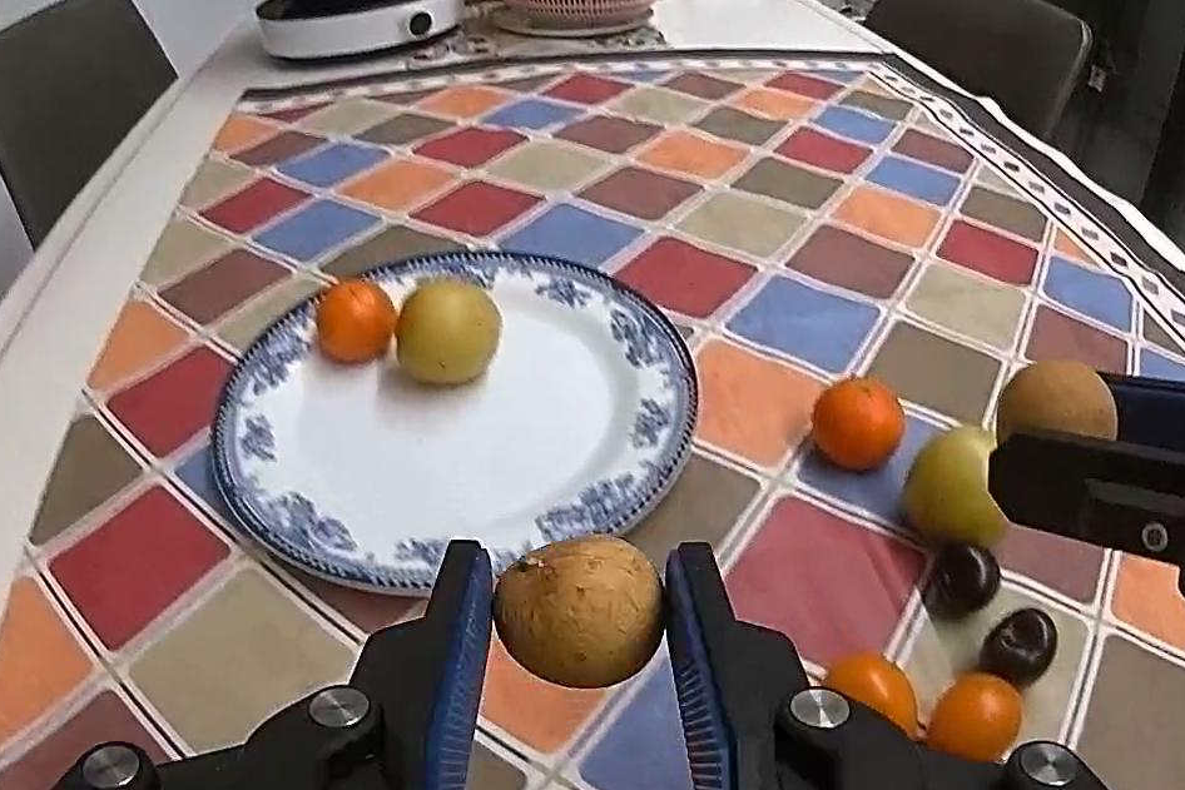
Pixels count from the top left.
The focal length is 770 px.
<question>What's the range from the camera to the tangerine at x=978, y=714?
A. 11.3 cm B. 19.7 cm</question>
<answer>B. 19.7 cm</answer>
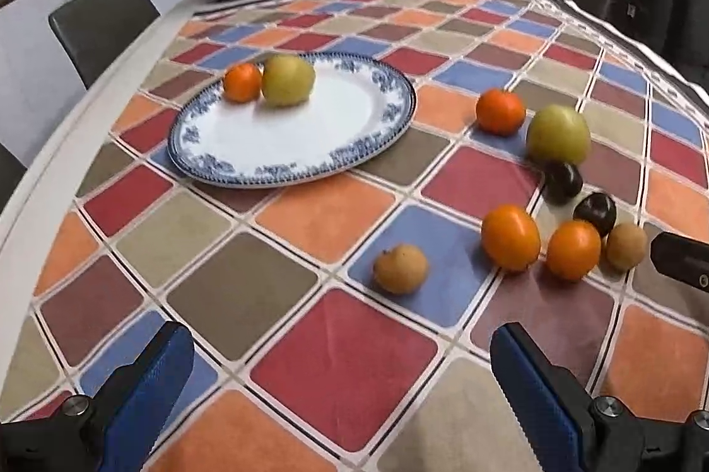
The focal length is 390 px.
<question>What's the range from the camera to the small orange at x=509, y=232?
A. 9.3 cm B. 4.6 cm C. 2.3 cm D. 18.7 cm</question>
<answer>D. 18.7 cm</answer>
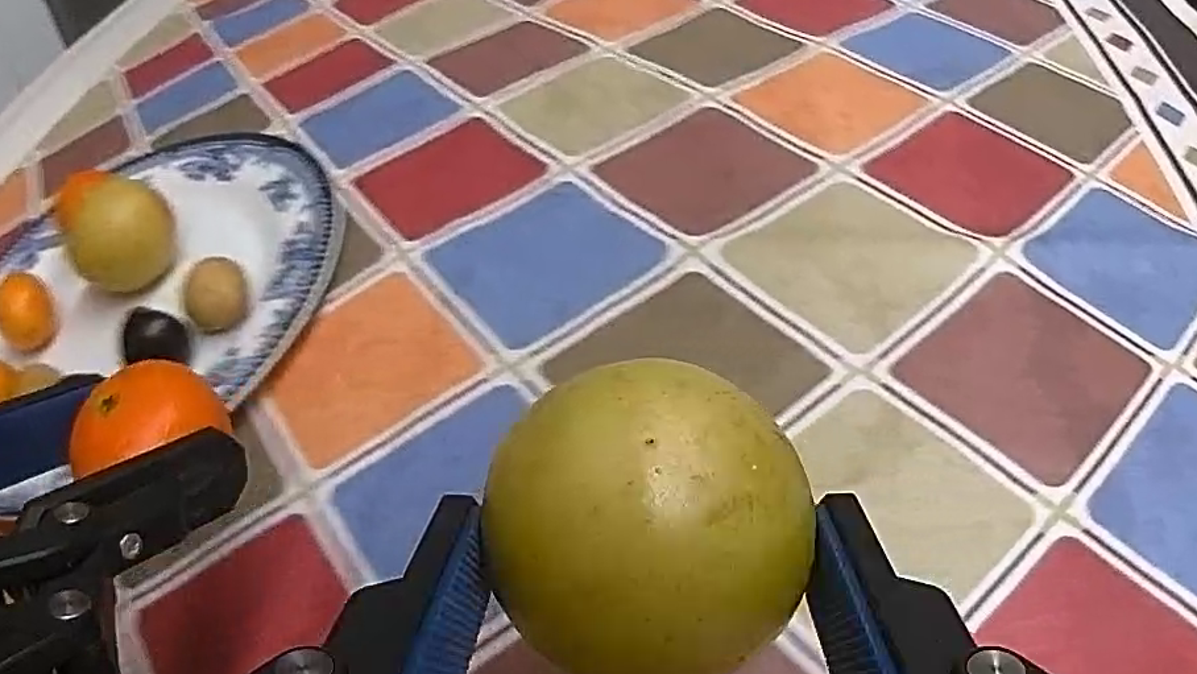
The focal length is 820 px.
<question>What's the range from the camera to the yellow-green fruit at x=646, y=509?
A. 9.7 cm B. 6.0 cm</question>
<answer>A. 9.7 cm</answer>
